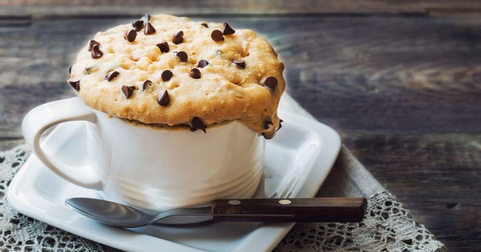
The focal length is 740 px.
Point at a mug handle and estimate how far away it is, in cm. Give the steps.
Pixel: (54, 118)
Edges: (44, 104), (82, 186)
Size in the image = sqrt((82 - 44)^2 + (186 - 104)^2) = 90 px
Physical size: about 4.8 cm
Depth = focal length * physical size / size in the image = 740 * 4.8 / 90 = 39.5 cm
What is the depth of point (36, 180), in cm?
42.8
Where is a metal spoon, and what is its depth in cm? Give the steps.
Pixel: (233, 212)
Edges: (69, 207), (365, 207)
Size in the image = 365 - 69 = 296 px
Physical size: about 15.7 cm
Depth = focal length * physical size / size in the image = 740 * 15.7 / 296 = 39.2 cm
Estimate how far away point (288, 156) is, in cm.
47.6
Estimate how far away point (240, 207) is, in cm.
39.4
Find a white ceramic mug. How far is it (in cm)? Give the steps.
Pixel: (152, 158)
Edges: (25, 137), (260, 176)
Size in the image = sqrt((260 - 25)^2 + (176 - 137)^2) = 238 px
Physical size: about 12.5 cm
Depth = focal length * physical size / size in the image = 740 * 12.5 / 238 = 38.9 cm
